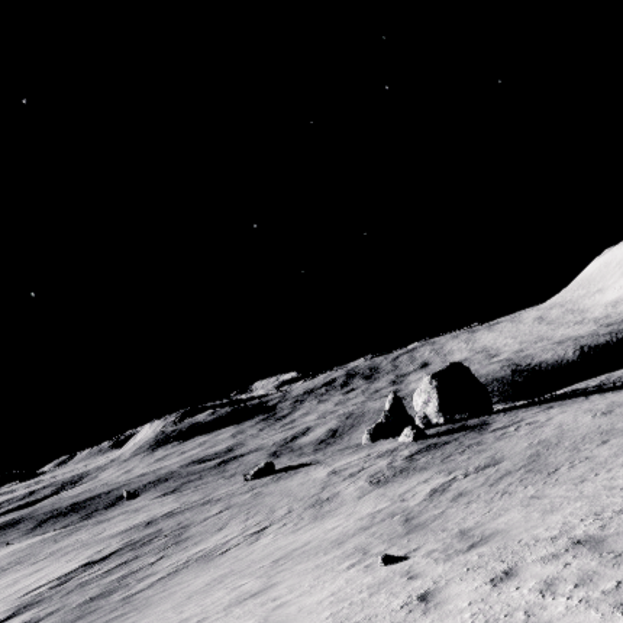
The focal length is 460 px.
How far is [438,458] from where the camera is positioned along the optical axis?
24344 millimetres

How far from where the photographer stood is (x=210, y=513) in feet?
101

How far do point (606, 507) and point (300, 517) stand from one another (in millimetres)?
16179

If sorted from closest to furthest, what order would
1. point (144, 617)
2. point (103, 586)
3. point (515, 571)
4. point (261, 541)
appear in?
point (515, 571), point (144, 617), point (261, 541), point (103, 586)

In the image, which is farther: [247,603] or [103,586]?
[103,586]

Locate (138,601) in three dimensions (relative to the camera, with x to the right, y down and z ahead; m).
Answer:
(-5.85, 9.92, 15.14)

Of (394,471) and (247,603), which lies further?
(394,471)

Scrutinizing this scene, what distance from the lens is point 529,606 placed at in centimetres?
432

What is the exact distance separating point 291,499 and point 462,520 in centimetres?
1757

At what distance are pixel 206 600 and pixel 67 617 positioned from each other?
829cm

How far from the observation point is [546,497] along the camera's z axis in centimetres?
975

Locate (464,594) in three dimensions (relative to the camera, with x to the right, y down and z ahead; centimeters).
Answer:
(182, 340, 535)

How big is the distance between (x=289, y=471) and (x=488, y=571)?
37.5 metres

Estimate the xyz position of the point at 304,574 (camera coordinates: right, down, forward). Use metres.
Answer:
(-0.16, 6.57, 11.12)

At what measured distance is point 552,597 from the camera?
432 cm

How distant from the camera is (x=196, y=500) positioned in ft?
135

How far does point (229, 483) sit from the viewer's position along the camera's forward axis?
157 ft

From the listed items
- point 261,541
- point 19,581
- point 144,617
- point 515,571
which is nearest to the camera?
point 515,571

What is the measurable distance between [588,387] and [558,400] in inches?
359

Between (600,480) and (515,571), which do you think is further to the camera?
(600,480)

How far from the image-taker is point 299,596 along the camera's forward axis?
29.9ft

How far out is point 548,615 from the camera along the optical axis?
3.94 metres

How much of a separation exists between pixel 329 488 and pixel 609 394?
23.0m
